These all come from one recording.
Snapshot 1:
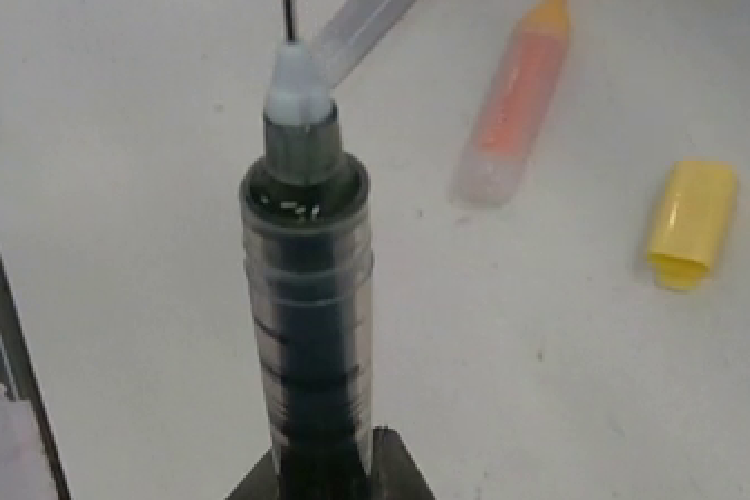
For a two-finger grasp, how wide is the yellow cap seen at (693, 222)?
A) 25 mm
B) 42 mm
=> A
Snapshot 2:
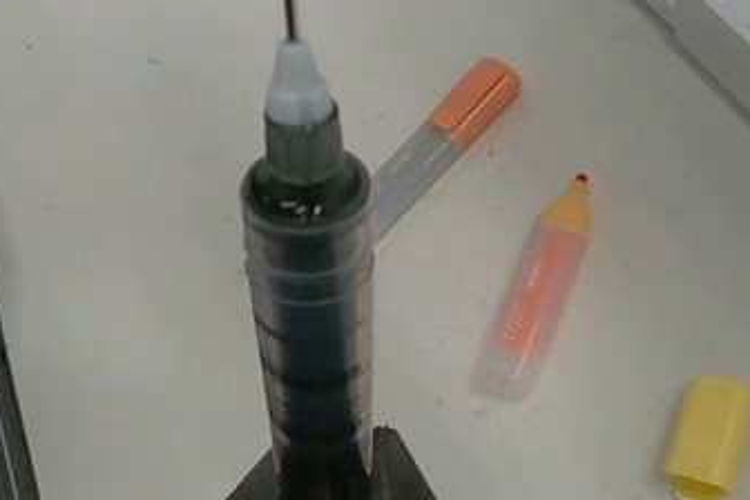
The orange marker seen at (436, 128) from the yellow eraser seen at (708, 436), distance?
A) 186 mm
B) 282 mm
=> A
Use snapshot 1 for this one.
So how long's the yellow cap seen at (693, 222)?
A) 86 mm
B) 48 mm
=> B
